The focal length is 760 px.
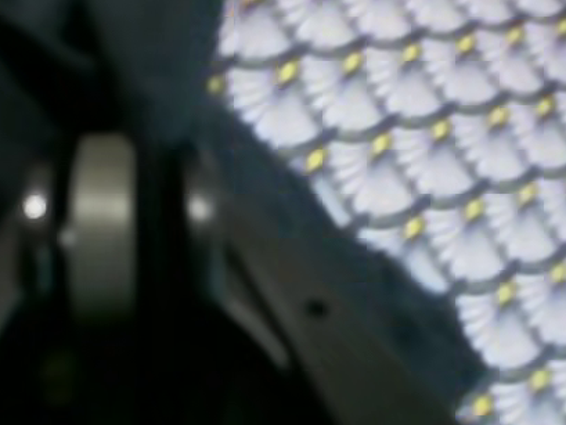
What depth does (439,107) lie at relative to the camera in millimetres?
272

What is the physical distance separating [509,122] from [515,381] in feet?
0.30

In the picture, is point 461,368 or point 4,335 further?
point 461,368

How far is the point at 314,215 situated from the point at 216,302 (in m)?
0.14

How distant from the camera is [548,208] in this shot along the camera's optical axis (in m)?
0.28

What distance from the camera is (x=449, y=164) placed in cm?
26.6

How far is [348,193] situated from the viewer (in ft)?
0.79

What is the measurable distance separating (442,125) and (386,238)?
5.1 centimetres

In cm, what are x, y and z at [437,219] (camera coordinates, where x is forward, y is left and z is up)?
(25.6, -4.8, -0.3)

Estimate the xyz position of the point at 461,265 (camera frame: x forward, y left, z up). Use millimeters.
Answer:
(255, -55, -17)

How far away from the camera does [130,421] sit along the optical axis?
0.10 meters

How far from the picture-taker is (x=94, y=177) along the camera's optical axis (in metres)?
0.10

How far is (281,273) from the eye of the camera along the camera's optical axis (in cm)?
8.9

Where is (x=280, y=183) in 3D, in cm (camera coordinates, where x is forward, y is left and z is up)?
(22.7, 0.2, 0.8)

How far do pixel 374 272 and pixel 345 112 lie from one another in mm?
52

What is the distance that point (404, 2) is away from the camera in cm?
28.0

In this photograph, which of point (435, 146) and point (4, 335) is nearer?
point (4, 335)

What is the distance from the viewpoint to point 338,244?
0.23 meters

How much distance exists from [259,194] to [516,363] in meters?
0.10

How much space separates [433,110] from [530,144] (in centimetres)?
4.2
